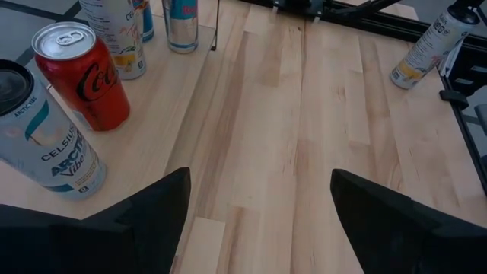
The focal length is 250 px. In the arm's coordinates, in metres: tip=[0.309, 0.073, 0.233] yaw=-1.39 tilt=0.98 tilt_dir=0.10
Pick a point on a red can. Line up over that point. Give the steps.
Red can: at (73, 59)
Spot straight below the gripper: (231, 267)
Gap right in the picture ~ -0.166 m
Gap up in the picture ~ 0.146 m
Picture right, in the arm's axes = (cos(yaw), sin(yaw)) = (cos(-1.39), sin(-1.39)) = (0.180, -0.984)
Picture up, in the arm's axes = (-sin(yaw), cos(yaw)) = (0.984, 0.180)
Move = gap right * picture right + gap up * picture up = -0.166 * (0.180, -0.984) + 0.146 * (0.984, 0.180) = (0.114, 0.190) m
Goal = tip + move = (0.309, 0.073) + (0.114, 0.190) = (0.423, 0.263) m
Length of the move = sqrt(0.114**2 + 0.190**2) = 0.222 m
Lined up before the move (within 0.02 m)? 0.222 >= 0.02, so no
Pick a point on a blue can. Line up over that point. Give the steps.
Blue can: at (175, 16)
Spot straight below the gripper: (231, 267)
Gap right in the picture ~ -0.105 m
Gap up in the picture ~ 0.315 m
Picture right, in the arm's axes = (cos(yaw), sin(yaw)) = (cos(-1.39), sin(-1.39)) = (0.180, -0.984)
Picture up, in the arm's axes = (-sin(yaw), cos(yaw)) = (0.984, 0.180)
Move = gap right * picture right + gap up * picture up = -0.105 * (0.180, -0.984) + 0.315 * (0.984, 0.180) = (0.291, 0.160) m
Goal = tip + move = (0.309, 0.073) + (0.291, 0.160) = (0.600, 0.233) m
Length of the move = sqrt(0.291**2 + 0.160**2) = 0.332 m
Lined up before the move (within 0.02 m)? 0.332 >= 0.02, so no
